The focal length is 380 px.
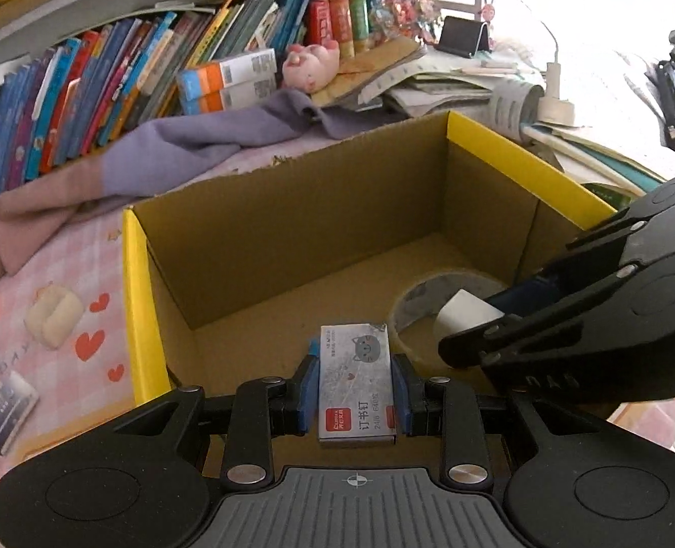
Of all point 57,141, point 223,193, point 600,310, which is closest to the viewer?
point 600,310

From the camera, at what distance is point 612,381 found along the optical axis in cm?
7.6

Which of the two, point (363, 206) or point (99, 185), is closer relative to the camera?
point (363, 206)

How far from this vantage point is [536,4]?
2.871 ft

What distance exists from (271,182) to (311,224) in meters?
0.048

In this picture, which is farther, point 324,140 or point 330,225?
point 324,140

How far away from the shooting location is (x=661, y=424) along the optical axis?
0.180 meters

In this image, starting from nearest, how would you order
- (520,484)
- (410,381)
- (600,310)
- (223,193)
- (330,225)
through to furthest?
(520,484) → (600,310) → (410,381) → (223,193) → (330,225)

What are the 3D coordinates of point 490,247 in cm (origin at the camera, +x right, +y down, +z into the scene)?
(11.9, -2.0, 27.8)

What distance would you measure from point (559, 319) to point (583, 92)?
1078 millimetres

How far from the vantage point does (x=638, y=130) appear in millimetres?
930

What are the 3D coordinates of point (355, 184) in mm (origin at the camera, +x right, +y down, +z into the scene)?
(13, -63, 262)

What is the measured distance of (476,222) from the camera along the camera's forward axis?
0.925 feet

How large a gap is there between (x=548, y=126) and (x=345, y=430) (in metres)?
0.423

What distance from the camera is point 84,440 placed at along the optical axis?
2.45 inches

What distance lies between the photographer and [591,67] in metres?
0.843

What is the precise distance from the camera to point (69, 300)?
0.946ft

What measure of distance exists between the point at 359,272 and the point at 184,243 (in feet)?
0.474

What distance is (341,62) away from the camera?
56.2cm

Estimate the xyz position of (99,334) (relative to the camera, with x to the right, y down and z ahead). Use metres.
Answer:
(-0.213, 0.054, 0.287)

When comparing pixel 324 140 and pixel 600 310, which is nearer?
pixel 600 310

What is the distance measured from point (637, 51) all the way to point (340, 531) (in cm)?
186.6

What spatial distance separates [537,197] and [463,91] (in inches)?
11.55
